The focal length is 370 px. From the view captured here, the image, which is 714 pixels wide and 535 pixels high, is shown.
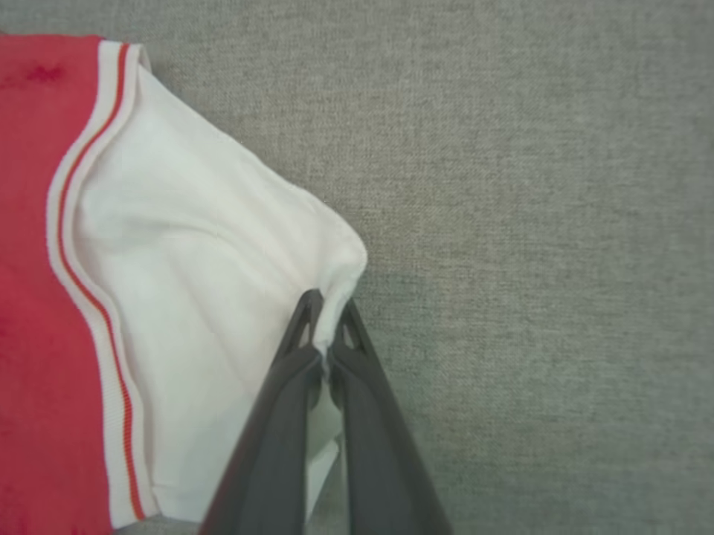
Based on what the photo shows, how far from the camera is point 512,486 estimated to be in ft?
0.37

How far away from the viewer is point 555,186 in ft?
0.38

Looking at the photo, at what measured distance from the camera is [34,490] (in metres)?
0.10

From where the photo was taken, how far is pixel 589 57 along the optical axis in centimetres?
11.8

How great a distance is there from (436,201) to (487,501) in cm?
9.0

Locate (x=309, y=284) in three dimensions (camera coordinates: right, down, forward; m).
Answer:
(-0.014, 0.005, 0.107)

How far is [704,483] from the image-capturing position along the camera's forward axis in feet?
0.37

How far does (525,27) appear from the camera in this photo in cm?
11.8

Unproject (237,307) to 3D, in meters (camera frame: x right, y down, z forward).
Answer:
(-0.036, 0.012, 0.108)

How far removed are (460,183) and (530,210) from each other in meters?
0.02

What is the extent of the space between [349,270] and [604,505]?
0.10 meters

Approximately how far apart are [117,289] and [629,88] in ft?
0.56

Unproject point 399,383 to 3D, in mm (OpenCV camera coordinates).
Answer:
(12, 35, 112)

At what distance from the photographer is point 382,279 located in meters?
0.11

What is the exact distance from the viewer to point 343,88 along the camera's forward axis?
0.385 feet

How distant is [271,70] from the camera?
0.12 m

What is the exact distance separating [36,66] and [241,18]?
75mm

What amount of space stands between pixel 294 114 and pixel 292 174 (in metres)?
0.02
